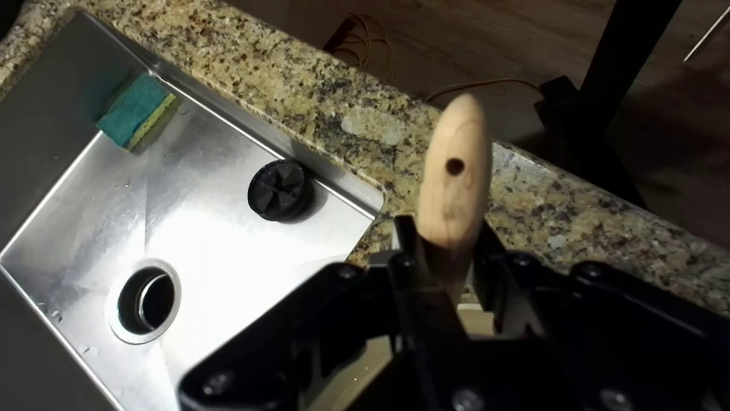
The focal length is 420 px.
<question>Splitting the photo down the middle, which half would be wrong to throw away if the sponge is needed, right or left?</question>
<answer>Left</answer>
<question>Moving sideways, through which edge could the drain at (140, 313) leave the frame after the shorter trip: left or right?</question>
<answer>Left</answer>
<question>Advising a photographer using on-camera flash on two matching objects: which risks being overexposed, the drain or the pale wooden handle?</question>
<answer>The pale wooden handle</answer>
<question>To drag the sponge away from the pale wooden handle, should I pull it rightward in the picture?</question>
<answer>No</answer>
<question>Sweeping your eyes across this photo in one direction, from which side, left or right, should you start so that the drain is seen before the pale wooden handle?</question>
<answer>Left</answer>
